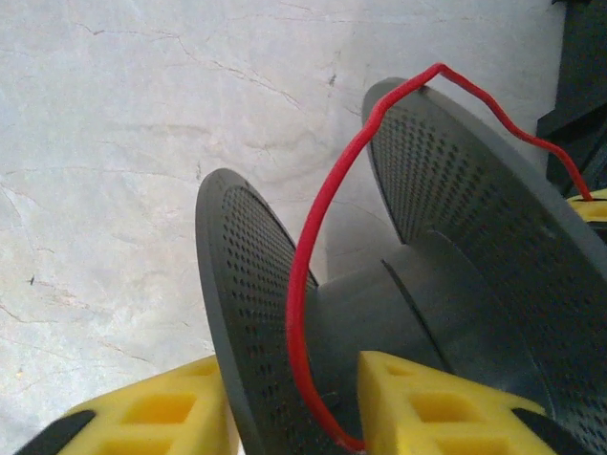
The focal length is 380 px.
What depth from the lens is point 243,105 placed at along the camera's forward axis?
267 mm

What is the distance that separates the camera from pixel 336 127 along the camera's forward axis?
26.0 cm

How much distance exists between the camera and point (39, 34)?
11.30 inches

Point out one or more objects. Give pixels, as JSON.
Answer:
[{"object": "red cable", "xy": [297, 278]}]

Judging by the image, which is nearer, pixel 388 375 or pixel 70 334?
pixel 388 375

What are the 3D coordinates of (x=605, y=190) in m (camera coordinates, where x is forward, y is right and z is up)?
(0.162, 0.130, 0.016)

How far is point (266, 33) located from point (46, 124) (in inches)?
7.15

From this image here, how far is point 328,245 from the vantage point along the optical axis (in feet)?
0.843

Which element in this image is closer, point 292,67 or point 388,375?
point 388,375

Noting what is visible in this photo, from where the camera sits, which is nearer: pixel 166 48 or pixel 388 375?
pixel 388 375

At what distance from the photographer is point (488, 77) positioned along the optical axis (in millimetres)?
250

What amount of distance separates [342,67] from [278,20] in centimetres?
5.8

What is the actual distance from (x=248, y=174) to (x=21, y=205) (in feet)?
0.590

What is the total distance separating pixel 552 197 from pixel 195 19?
0.918 ft

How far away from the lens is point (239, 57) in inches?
10.60

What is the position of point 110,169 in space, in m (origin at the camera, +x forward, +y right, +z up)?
(0.276, -0.144, 0.043)

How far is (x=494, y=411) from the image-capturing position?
6.4 cm

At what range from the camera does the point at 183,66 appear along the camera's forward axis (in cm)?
27.3
